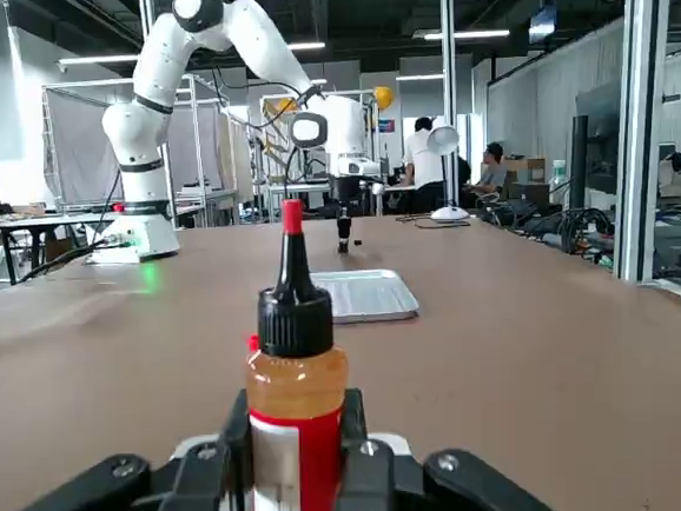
Camera-wise, the spot at pixel <40, 406> or the oil bottle seen at <293, 400>, which is closer?

oil bottle seen at <293, 400>

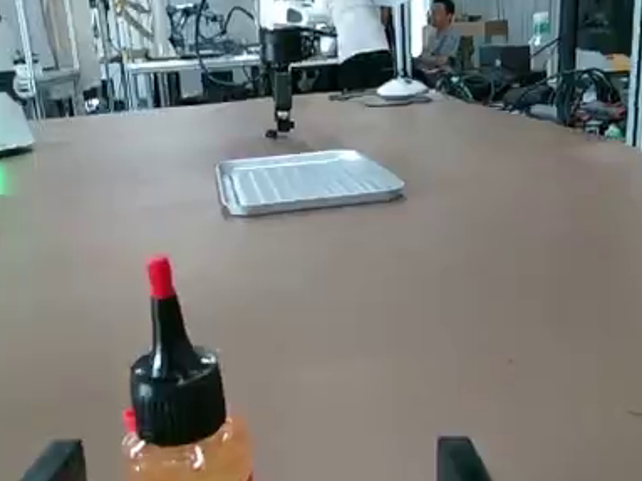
Camera-wise, the spot at pixel <15, 138> or the spot at pixel <486, 89>, which is closer?

spot at pixel <15, 138>

